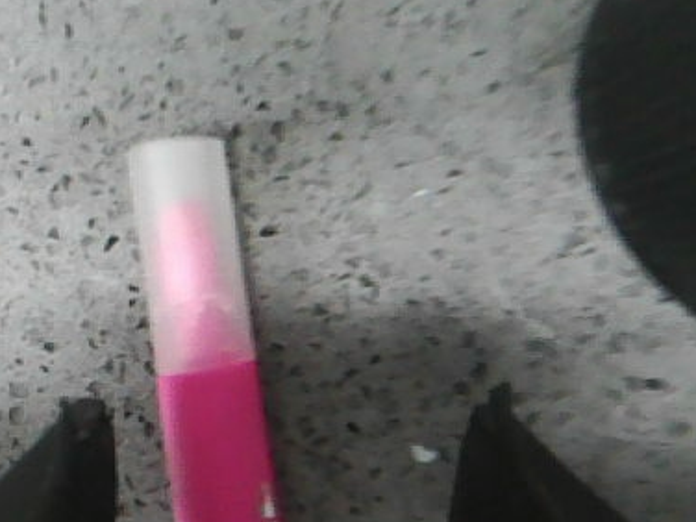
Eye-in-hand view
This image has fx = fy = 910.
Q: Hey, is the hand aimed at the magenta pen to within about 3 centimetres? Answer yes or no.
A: yes
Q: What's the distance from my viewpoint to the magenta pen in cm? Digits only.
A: 12.9
